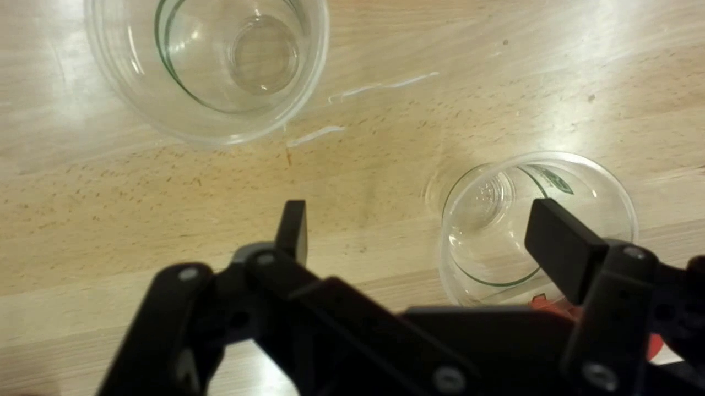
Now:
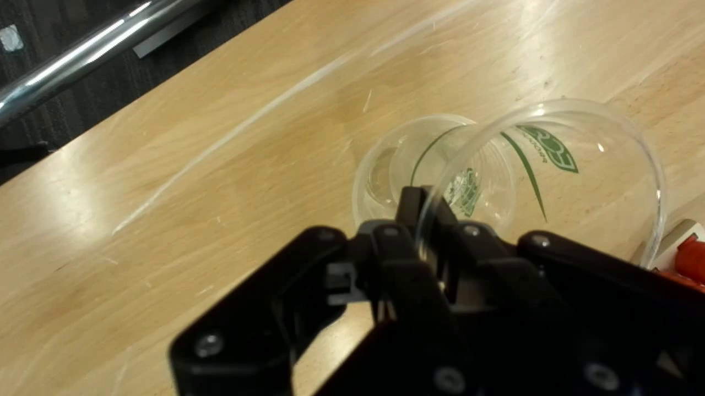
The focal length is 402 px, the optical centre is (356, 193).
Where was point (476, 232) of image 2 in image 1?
on the gripper
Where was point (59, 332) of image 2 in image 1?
out of view
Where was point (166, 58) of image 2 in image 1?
out of view
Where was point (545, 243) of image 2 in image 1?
on the gripper
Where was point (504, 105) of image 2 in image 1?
[429, 22]
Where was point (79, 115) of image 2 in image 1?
out of view
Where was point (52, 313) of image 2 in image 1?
out of view
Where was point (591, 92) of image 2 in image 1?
[542, 50]
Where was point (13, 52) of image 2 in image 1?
out of view
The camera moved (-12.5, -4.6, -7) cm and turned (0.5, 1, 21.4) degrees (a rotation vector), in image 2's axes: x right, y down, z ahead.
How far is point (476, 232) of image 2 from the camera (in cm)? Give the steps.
Match in image 1: it moves with the camera, so can't triangulate
Estimated depth ≈ 13.3 cm
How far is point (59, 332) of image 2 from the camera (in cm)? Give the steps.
Match in image 1: out of view, so can't triangulate
Estimated depth ≈ 33.0 cm
